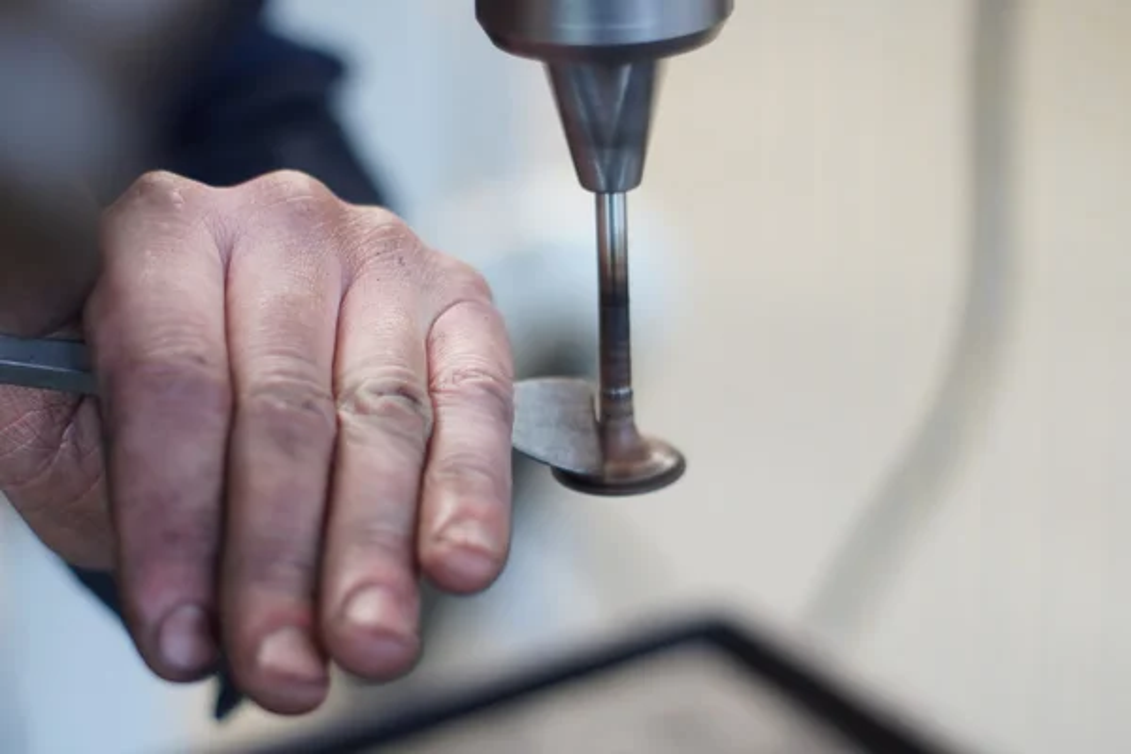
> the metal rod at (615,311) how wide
0.5 cm.
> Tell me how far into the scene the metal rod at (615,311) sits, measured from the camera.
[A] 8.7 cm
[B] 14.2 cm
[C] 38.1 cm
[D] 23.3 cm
C
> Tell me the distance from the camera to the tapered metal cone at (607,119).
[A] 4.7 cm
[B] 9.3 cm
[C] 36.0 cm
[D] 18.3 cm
C
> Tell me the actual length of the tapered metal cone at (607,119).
2.3 cm.
